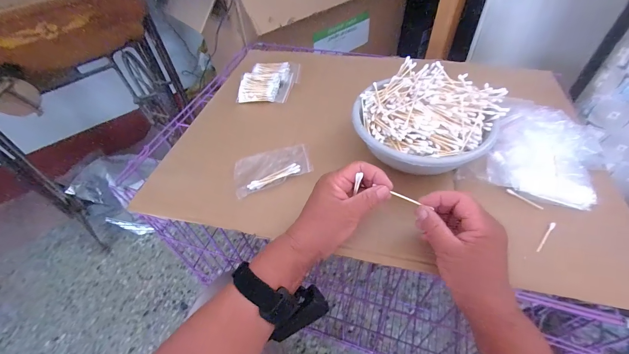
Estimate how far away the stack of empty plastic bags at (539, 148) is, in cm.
40.8
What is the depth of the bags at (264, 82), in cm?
57.6
